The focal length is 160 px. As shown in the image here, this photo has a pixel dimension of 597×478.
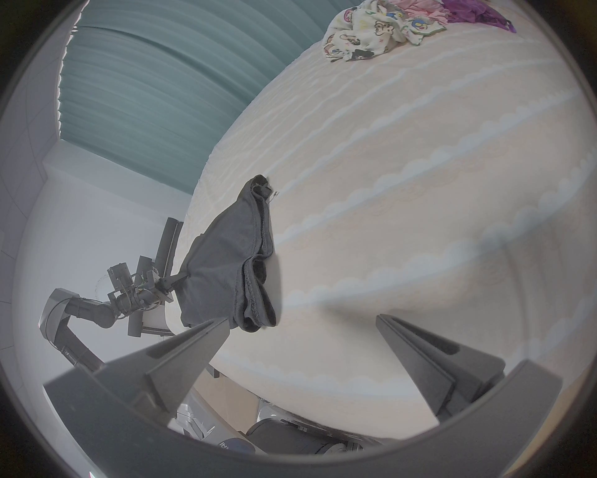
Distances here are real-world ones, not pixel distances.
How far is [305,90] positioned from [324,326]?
48.9cm

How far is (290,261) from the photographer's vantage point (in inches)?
6.88

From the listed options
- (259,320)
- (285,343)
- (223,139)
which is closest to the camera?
(285,343)

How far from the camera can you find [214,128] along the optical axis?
1386 mm

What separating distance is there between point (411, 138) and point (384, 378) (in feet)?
0.64

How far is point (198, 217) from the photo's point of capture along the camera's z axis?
59.8 centimetres

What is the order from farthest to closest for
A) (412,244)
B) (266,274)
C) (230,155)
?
(230,155), (266,274), (412,244)

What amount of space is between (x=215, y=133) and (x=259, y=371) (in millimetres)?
2017

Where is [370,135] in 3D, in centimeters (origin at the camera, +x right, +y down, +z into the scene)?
(7.9, -11.2, 14.8)

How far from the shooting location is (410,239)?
0.10m

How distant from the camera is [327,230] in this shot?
154 millimetres

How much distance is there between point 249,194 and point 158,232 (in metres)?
2.39

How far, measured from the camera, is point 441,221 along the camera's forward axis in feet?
0.29

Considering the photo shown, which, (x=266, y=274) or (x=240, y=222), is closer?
(x=266, y=274)

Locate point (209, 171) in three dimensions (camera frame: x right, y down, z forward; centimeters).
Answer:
(-53.3, -40.4, 85.1)

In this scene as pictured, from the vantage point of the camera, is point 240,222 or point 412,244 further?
point 240,222

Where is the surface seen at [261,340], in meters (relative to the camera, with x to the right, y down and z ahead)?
(-0.041, 0.114, 0.163)

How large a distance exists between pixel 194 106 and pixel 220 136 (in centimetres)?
42.6

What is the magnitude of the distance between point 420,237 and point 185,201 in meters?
2.76

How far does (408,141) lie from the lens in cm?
11.7

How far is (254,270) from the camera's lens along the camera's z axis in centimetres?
19.5

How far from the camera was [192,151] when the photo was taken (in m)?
1.58

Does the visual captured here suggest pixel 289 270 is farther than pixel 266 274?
No
